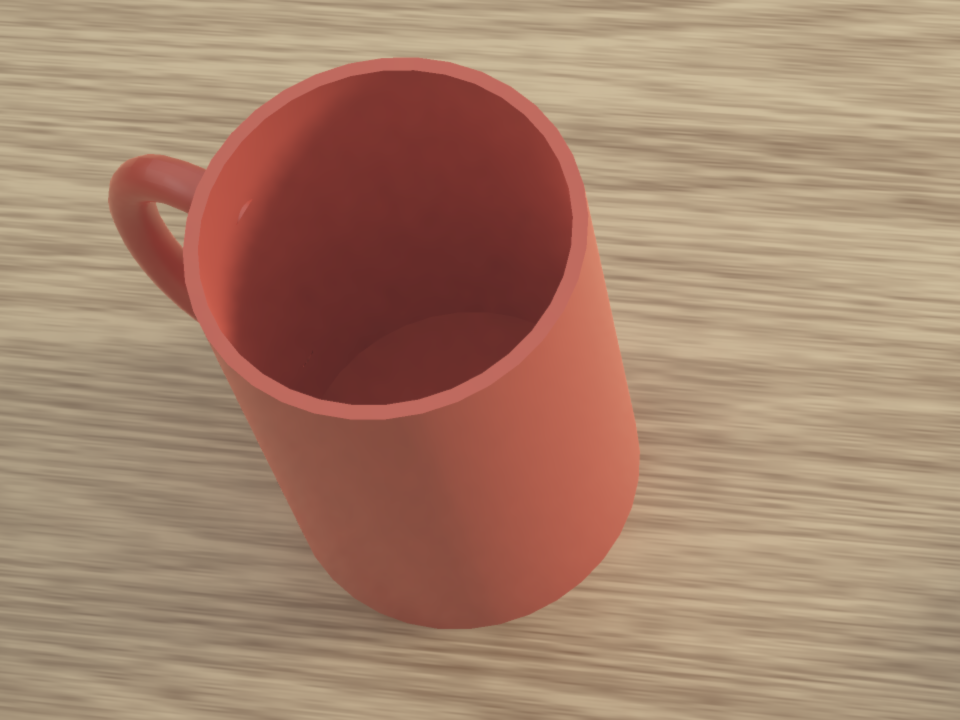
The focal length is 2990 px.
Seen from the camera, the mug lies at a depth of 683 millimetres.
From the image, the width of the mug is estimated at 82 millimetres.
